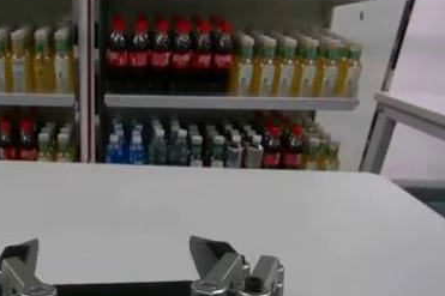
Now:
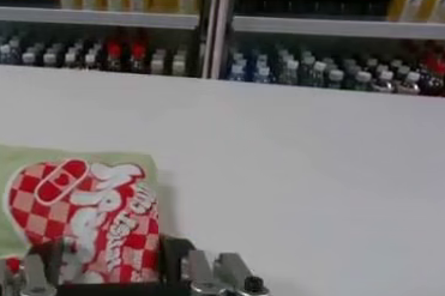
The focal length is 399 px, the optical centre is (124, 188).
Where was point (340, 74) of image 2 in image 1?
[200, 139]
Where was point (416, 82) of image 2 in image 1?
[260, 142]
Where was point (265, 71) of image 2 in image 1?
[138, 139]
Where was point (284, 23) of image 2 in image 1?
[146, 99]
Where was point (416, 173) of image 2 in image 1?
[119, 225]
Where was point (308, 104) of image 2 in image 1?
[79, 177]
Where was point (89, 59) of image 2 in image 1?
out of view
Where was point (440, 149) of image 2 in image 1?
[152, 206]
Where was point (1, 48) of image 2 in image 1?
out of view
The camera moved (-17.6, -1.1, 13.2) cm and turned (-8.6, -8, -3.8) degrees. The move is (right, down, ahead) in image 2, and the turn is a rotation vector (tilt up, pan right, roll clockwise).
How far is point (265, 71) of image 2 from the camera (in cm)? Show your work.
Same point in image 1: (138, 139)
Lens distortion: small
Without the rotation = (138, 139) rotated by (8.6, 8, 3.8) degrees = (201, 78)
Disparity in x = 201 - 265 = -64 px
Pixels from centre = 201 - 124 = 77 px
Depth = (focal length * move right - pixels from centre * move ahead) / disparity = (399 * (-17.6) - 77 * 13.2) / (-64) = (-7022.4 - 1016.4) / (-64) = -8038.8 / (-64) = 125.6 cm
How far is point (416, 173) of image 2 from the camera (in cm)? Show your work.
Same point in image 1: (119, 225)
Lens distortion: small
Without the rotation = (119, 225) rotated by (8.6, 8, 3.8) degrees = (175, 166)
Disparity in x = 175 - 416 = -241 px
Pixels from centre = 175 - 124 = 51 px
Depth = (focal length * move right - pixels from centre * move ahead) / disparity = (399 * (-17.6) - 51 * 13.2) / (-241) = (-7022.4 - 673.2) / (-241) = -7695.6 / (-241) = 31.9 cm
